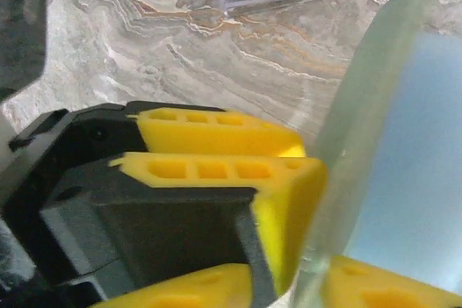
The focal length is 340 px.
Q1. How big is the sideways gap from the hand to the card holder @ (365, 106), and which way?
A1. Right: 35 mm.

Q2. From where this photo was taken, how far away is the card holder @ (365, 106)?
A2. Around 139 mm.

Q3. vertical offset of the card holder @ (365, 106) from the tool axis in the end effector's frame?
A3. Up: 26 mm.

